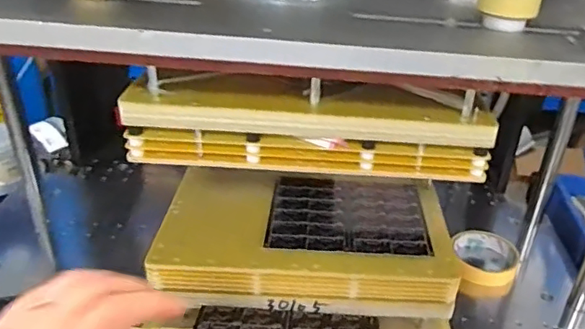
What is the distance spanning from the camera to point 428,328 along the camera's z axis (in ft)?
1.777

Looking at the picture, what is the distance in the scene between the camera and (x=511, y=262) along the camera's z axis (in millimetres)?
637

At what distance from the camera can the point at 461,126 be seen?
0.428 m

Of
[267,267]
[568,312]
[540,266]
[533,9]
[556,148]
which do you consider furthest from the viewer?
[540,266]

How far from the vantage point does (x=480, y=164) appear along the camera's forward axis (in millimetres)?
438

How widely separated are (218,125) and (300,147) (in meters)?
0.067

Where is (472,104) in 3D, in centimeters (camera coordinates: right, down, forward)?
(14.4, -4.7, 43.0)

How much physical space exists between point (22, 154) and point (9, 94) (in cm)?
7.6

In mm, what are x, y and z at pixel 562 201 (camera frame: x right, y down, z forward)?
(375, 51, 725)

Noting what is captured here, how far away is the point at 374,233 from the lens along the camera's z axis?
0.548 metres

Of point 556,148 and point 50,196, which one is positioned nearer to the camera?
point 556,148

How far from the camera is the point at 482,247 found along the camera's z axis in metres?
0.673

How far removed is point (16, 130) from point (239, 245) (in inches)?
13.99

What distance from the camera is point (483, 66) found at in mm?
379

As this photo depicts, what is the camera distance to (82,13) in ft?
1.468

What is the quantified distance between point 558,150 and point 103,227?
577 millimetres

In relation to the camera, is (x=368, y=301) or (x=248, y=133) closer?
(x=248, y=133)

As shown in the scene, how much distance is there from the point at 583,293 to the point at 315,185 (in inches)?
12.64

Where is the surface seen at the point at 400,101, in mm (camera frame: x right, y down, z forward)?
(90, -51, 450)

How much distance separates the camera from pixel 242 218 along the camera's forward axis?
56.6 cm

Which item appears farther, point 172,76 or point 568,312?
point 568,312

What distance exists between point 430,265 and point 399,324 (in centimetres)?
7.5

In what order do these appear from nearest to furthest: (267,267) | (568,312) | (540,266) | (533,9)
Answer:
(533,9) → (267,267) → (568,312) → (540,266)
